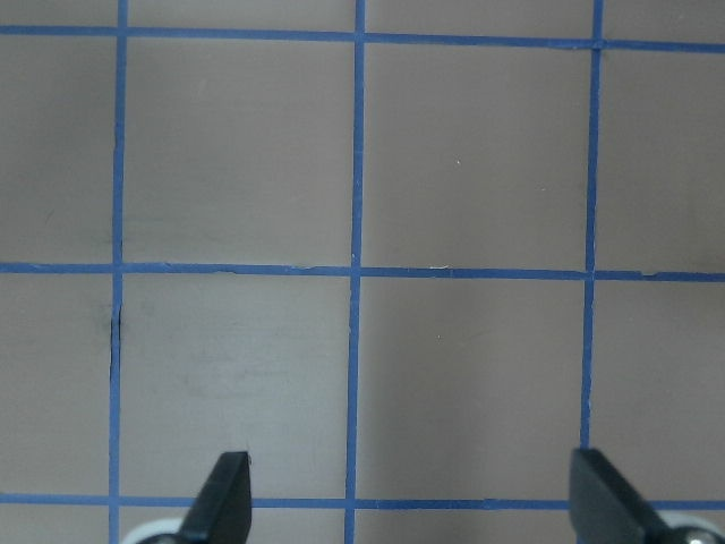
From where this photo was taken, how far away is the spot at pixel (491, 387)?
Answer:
53.6 cm
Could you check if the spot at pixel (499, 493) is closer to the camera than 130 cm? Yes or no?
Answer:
yes
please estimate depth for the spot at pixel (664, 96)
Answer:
53.6 cm
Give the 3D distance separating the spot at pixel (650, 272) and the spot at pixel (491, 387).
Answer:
20.2 cm
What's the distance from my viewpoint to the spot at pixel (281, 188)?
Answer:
53.1 cm
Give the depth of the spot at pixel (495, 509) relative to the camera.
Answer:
53.7 cm
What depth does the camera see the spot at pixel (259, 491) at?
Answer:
53.3 cm
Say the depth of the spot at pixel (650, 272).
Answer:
53.8 cm
